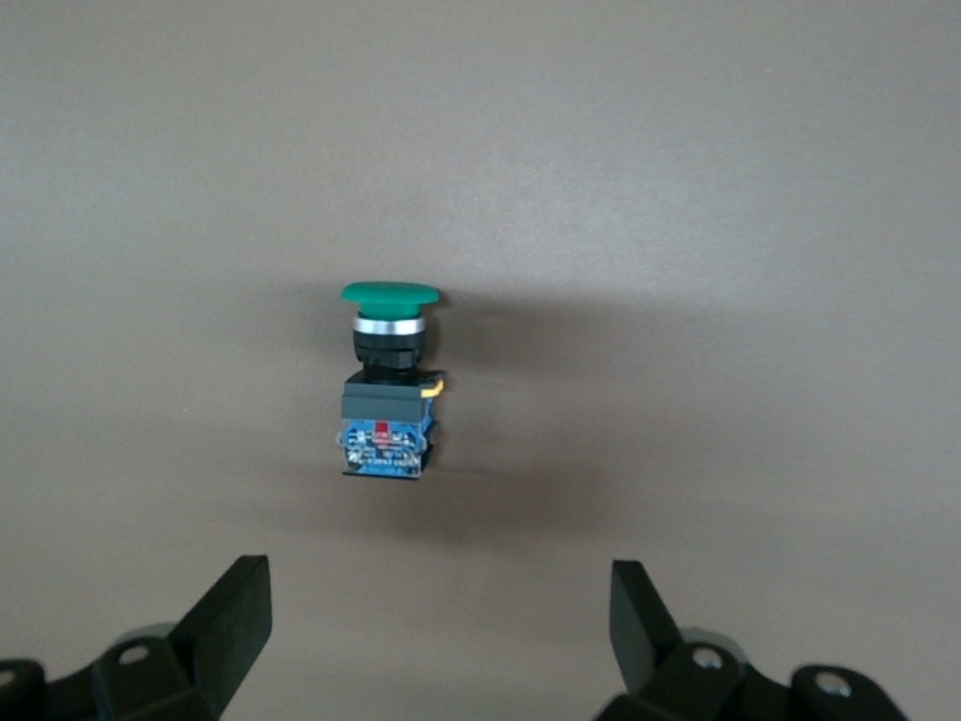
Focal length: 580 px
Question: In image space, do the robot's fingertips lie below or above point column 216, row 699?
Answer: Above

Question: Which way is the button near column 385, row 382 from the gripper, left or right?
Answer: Left

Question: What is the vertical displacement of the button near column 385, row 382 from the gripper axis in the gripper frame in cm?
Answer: Up 4.3 cm

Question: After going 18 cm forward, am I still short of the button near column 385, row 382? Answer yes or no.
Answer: No

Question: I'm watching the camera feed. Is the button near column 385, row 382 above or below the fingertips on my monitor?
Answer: Above

